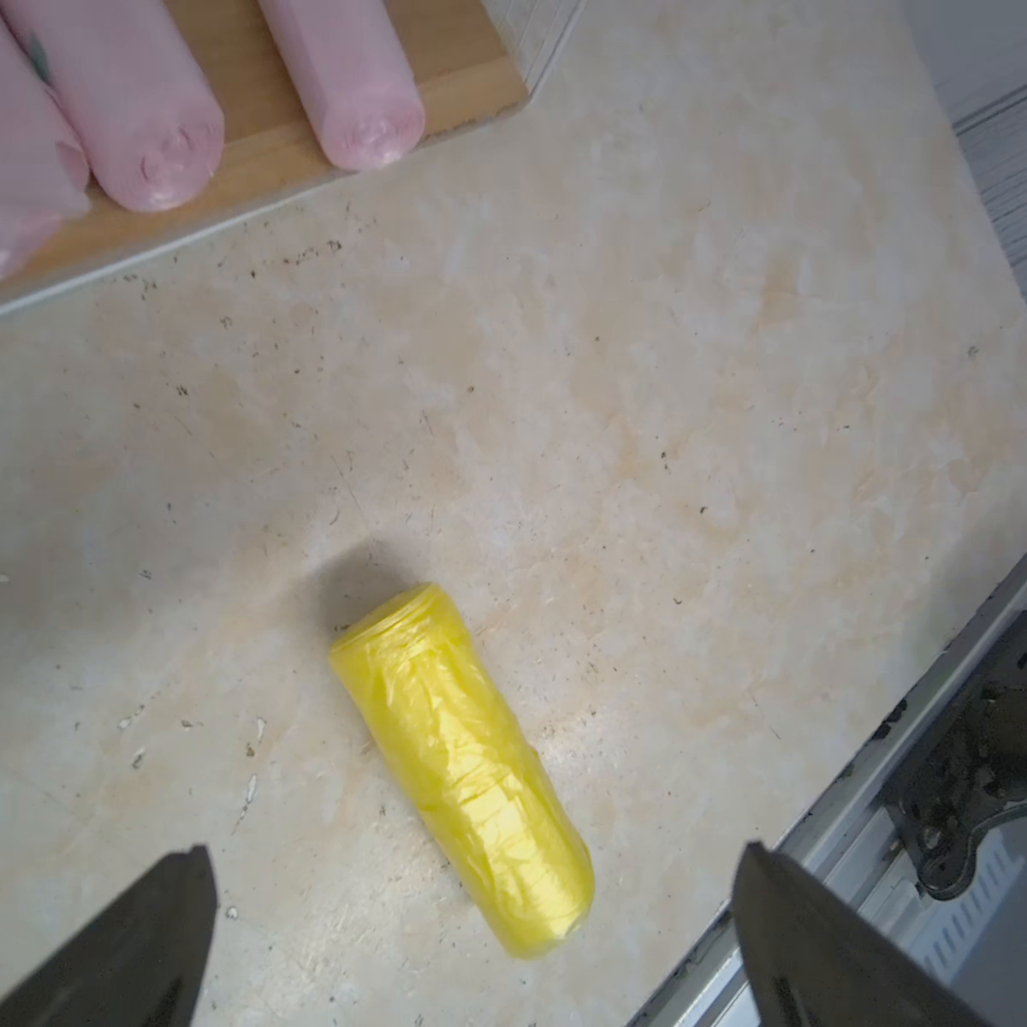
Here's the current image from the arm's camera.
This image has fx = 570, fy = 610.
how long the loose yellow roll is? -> 0.156 metres.
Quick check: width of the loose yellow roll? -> 0.057 metres.
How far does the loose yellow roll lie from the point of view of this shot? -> 0.247 metres.
